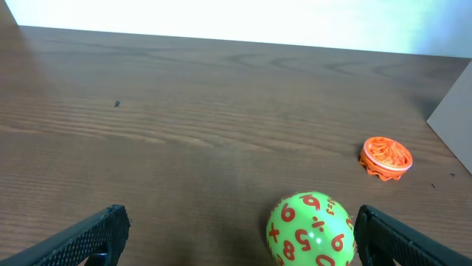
how far is the green ball seen at column 310, row 235 off the gripper line vertically in the hand cam
A. 2.2 inches down
B. 2.2 inches up
Answer:
A. 2.2 inches down
hmm, the green ball seen at column 310, row 235... left of my hand or right?
A. left
B. right
Answer:
B. right
Along the approach axis only, how far from the fingertips to the green ball seen at column 310, row 235?
A. 1.6 inches
B. 2.3 inches
C. 3.4 inches
Answer:
A. 1.6 inches
